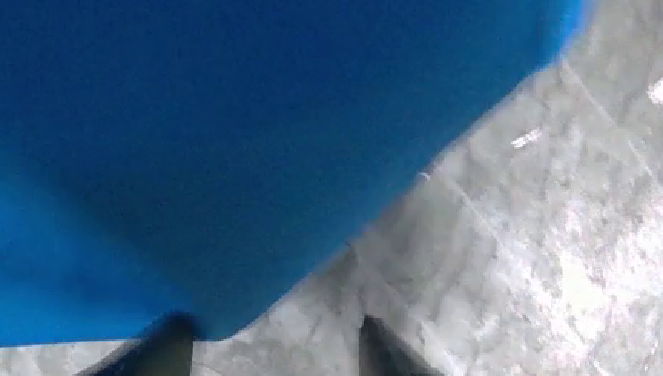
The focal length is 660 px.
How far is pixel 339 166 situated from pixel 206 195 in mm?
33

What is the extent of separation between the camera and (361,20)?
141 millimetres

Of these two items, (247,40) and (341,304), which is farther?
(341,304)

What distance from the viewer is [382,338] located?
0.12 metres

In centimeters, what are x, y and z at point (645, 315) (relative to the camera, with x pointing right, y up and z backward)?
(7.5, -3.1, -16.0)

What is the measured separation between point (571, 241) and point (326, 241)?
2.27 inches

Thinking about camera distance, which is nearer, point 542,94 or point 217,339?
point 542,94

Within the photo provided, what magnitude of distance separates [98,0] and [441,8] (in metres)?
0.07

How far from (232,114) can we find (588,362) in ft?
0.35

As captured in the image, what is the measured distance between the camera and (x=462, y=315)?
0.544 feet

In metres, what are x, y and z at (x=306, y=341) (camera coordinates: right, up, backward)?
(-0.007, -0.041, -0.173)

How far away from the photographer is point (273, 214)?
0.16m

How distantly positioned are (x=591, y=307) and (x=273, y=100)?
0.297ft

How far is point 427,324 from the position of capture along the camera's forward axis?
168mm

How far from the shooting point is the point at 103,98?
15.1 cm

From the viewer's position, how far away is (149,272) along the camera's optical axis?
16.4 cm

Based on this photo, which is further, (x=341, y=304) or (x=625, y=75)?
(x=341, y=304)

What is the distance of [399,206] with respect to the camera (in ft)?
0.53

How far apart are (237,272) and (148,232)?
0.078 feet

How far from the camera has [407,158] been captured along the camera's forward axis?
15.2 centimetres

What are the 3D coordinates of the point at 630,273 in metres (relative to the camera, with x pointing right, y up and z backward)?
(0.070, -0.021, -0.158)
